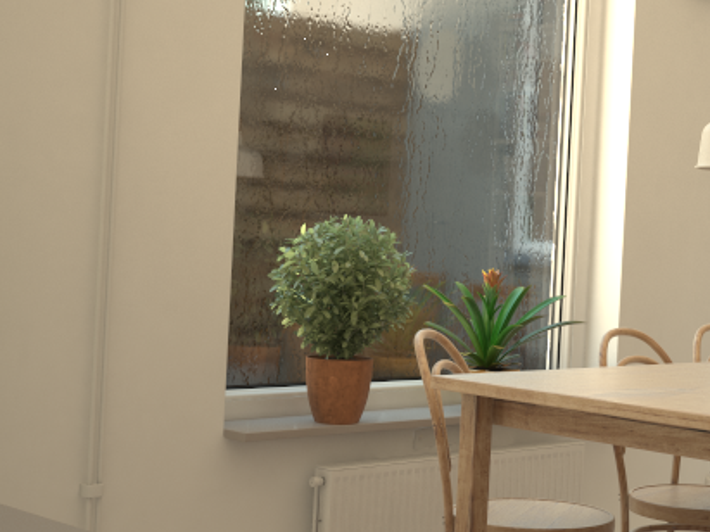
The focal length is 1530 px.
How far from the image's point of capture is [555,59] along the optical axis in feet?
16.3

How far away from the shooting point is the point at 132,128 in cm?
375

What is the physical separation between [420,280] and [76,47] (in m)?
1.40

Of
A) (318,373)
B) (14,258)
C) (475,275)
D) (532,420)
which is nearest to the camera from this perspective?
(532,420)

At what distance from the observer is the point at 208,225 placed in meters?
3.91

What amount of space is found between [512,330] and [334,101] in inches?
32.6

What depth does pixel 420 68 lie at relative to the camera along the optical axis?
458cm

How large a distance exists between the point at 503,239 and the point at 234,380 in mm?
1094

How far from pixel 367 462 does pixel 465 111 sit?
3.82ft

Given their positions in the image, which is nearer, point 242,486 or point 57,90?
point 57,90

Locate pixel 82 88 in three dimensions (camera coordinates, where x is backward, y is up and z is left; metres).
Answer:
(-3.66, 0.41, 0.62)

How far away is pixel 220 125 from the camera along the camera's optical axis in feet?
12.8

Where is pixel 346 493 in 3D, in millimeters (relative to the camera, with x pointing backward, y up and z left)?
(-4116, -602, 20)

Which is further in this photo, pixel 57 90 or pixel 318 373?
pixel 318 373

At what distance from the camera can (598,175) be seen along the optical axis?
505 centimetres

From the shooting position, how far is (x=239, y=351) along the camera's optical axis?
4.21m

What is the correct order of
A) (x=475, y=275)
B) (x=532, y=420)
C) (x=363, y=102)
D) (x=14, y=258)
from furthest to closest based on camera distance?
(x=475, y=275)
(x=363, y=102)
(x=14, y=258)
(x=532, y=420)

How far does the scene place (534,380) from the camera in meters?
3.18

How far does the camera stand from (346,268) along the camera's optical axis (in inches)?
158

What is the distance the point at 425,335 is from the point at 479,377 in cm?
39

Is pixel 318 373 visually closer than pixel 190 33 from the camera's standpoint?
No

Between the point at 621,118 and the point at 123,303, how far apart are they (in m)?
1.96

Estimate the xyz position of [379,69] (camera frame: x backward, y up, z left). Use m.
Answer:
(-4.48, 0.57, -0.07)
